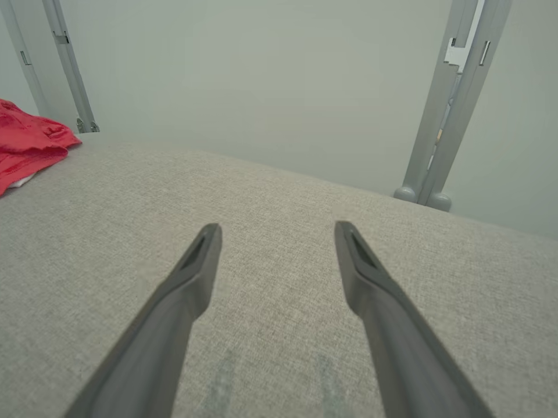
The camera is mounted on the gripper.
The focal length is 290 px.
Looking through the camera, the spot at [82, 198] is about 26.9 cm away.
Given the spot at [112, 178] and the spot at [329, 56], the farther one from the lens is the spot at [329, 56].
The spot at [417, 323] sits 6.8 cm from the camera.
